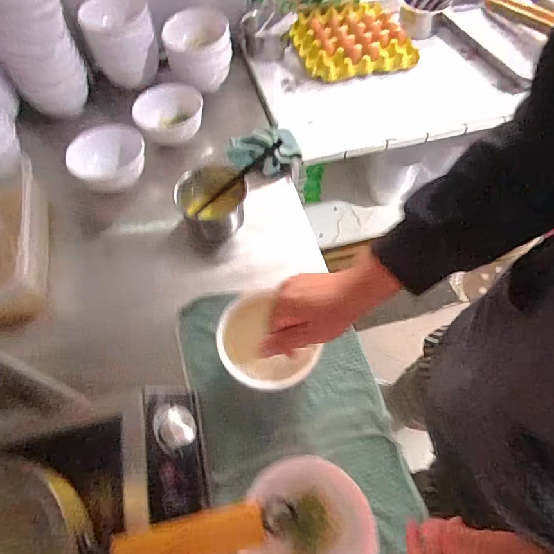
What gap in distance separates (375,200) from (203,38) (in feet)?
2.211

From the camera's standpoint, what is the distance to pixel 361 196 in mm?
1213

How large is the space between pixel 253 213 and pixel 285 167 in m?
0.117

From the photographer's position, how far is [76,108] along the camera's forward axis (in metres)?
0.927

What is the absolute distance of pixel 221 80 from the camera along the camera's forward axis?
3.119 ft

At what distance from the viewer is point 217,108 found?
973mm

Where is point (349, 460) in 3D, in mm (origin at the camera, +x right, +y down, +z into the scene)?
(98, 250, 518)

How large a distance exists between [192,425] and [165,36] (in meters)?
0.875

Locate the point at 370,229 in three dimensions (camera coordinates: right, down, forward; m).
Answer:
(0.297, -0.150, 1.198)

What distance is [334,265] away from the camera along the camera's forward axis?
131.9 cm

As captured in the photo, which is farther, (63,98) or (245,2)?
(245,2)

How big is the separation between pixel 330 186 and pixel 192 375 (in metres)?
0.792

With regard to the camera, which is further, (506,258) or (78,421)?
(78,421)

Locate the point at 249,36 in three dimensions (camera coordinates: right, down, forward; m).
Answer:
(-0.075, -0.667, 1.037)

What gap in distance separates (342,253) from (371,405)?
802 millimetres

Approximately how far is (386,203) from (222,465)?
96.0 cm

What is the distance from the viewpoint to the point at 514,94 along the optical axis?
3.092ft

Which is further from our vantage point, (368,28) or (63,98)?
(368,28)

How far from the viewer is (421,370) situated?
783 mm

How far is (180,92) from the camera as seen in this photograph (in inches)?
34.02

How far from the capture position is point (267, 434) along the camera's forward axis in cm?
53.1

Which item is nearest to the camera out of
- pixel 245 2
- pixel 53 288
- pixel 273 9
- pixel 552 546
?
pixel 552 546

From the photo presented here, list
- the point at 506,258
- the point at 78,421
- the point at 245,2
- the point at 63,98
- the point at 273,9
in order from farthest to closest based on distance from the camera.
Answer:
the point at 245,2
the point at 273,9
the point at 63,98
the point at 78,421
the point at 506,258
